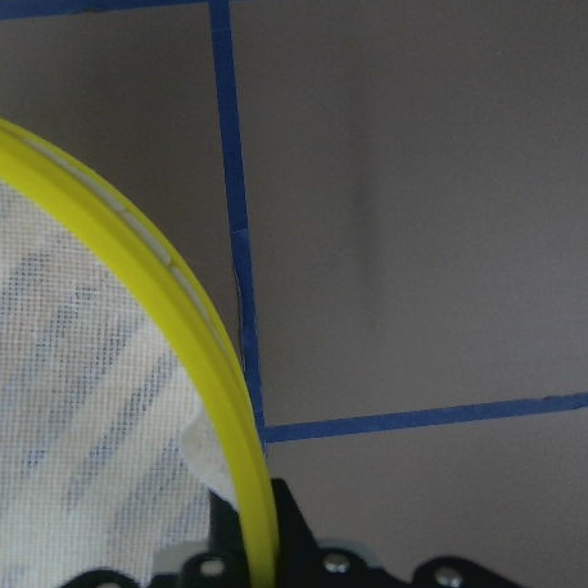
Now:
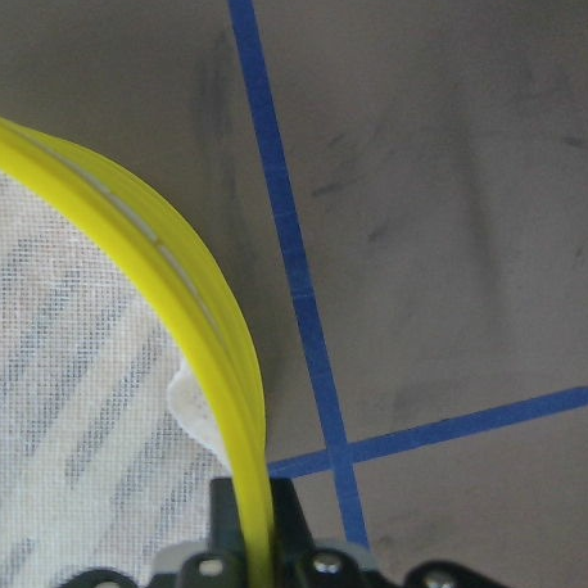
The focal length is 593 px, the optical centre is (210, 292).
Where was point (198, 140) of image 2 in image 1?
out of view
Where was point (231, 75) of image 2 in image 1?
out of view
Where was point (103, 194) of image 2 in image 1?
moved
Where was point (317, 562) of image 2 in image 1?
on the gripper
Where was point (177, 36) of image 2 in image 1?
out of view
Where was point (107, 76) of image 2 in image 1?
out of view
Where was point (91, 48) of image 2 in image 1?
out of view
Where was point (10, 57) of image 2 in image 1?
out of view
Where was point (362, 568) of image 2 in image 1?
on the gripper
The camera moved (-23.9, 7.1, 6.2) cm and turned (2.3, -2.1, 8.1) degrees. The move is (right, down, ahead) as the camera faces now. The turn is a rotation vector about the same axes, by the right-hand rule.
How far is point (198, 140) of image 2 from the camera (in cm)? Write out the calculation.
Same point in image 1: out of view, so can't triangulate
Estimated depth ≈ 25.1 cm
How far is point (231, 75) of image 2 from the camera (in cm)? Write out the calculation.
Same point in image 1: out of view, so can't triangulate
Estimated depth ≈ 24.7 cm
